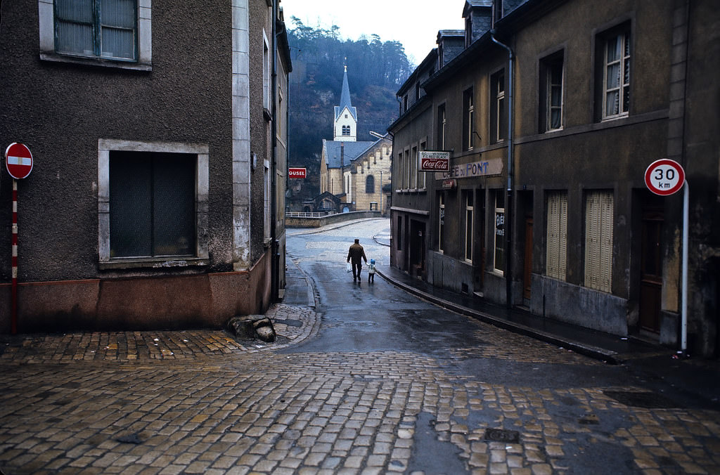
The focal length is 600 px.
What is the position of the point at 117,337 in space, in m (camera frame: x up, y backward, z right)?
(-1.50, -9.00, -3.62)

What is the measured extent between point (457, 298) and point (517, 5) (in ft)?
27.6

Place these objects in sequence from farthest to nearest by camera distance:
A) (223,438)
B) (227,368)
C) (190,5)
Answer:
1. (190,5)
2. (227,368)
3. (223,438)

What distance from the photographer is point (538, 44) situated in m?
13.7

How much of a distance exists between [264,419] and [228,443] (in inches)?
23.8

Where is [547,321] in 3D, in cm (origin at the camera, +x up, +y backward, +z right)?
(-178, -1272, 396)

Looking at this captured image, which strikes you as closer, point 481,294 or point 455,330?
point 455,330

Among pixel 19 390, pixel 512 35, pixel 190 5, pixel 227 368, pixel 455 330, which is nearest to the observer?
pixel 19 390

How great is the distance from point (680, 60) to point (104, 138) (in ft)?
28.7

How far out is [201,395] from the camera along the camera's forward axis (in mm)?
6430

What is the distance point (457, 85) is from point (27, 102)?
1387cm

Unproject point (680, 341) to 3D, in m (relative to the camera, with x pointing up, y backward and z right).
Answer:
(-1.51, -8.74, 4.65)

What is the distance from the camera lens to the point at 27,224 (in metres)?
8.80

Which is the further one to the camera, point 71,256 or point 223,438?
point 71,256

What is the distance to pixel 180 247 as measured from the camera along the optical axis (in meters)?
10.0

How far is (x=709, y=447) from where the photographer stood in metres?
5.05

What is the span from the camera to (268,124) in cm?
1430

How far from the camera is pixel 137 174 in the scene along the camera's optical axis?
31.8ft

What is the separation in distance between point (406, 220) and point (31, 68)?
840 inches

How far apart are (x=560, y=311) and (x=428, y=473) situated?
29.1ft

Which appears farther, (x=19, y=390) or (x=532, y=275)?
(x=532, y=275)

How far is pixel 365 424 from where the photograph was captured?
18.7ft

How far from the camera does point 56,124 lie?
8953 mm
